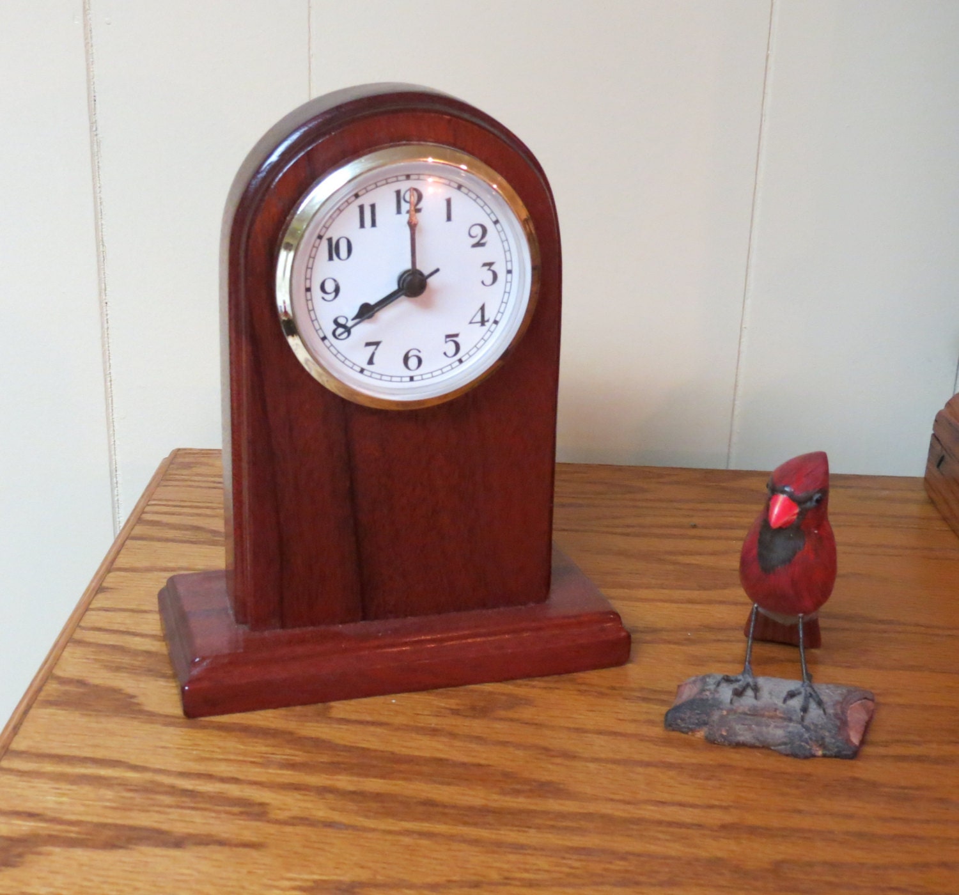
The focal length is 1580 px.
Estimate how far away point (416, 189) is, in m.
0.518
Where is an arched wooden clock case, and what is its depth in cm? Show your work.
Location: (380, 482)
Endpoints: (370, 89), (385, 689)
Apparent size = √((385 − 370)² + (689 − 89)²) = 600 px
True size ≈ 20.6 cm
Depth = focal length × true size ÷ apparent size = 1580 × 20.6 ÷ 600 = 54.2 cm
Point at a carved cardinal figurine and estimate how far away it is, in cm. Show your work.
Location: (789, 566)
Endpoints: (784, 700), (803, 455)
Apparent size = √((803 − 784)² + (700 − 455)²) = 246 px
True size ≈ 8.4 cm
Depth = focal length × true size ÷ apparent size = 1580 × 8.4 ÷ 246 = 54.0 cm
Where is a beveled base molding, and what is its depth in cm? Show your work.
Location: (378, 645)
Endpoints: (171, 657), (627, 634)
Apparent size = √((627 − 171)² + (657 − 634)²) = 457 px
True size ≈ 15.8 cm
Depth = focal length × true size ÷ apparent size = 1580 × 15.8 ÷ 457 = 54.6 cm
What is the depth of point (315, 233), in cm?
51.0
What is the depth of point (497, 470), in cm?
55.8
